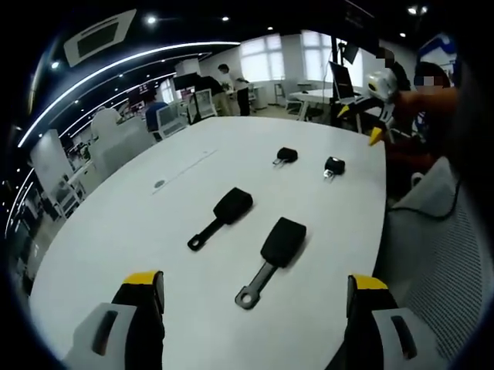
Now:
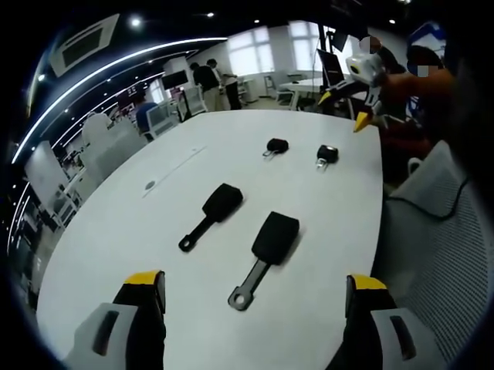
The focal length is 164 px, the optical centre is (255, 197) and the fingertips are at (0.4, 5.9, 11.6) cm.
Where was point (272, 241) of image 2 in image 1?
[280, 245]
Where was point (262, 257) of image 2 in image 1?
[269, 260]
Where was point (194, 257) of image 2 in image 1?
[202, 256]
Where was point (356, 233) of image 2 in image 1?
[359, 240]
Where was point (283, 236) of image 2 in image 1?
[291, 240]
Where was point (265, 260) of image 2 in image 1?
[272, 263]
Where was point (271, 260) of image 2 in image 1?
[278, 263]
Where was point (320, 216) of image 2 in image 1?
[326, 223]
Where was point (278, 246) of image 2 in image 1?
[285, 249]
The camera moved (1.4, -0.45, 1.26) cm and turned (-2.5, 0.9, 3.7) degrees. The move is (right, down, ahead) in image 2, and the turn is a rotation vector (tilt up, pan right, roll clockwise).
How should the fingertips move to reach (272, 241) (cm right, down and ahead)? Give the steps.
In image 1: (280, 245)
Lens distortion: small
With the camera's turn undone = (280, 245) rotated by (2.5, -0.9, -3.7) degrees = (280, 236)
Shift in x = 280 − 272 = 8 px, too small to triangulate
Depth by eye ≈ 21.6 cm
Right of the camera ≈ 2.4 cm
Down from the camera ≈ 6.0 cm
From the fingertips = (right, down, depth) − fingertips = (2.4, 6.0, 21.6) − (0.4, 5.9, 11.6) = (2.0, 0.1, 10.0) cm
Is that point where the fingertips would close? no
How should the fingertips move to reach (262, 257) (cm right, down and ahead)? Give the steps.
In image 1: (269, 260)
Lens distortion: small
With the camera's turn undone = (269, 260) rotated by (2.5, -0.9, -3.7) degrees = (270, 251)
Shift in x = 270 − 262 = 8 px, too small to triangulate
Depth by eye ≈ 21.7 cm
Right of the camera ≈ 1.0 cm
Down from the camera ≈ 8.4 cm
From the fingertips = (right, down, depth) − fingertips = (1.0, 8.4, 21.7) − (0.4, 5.9, 11.6) = (0.6, 2.5, 10.1) cm
Is that point where the fingertips would close? no
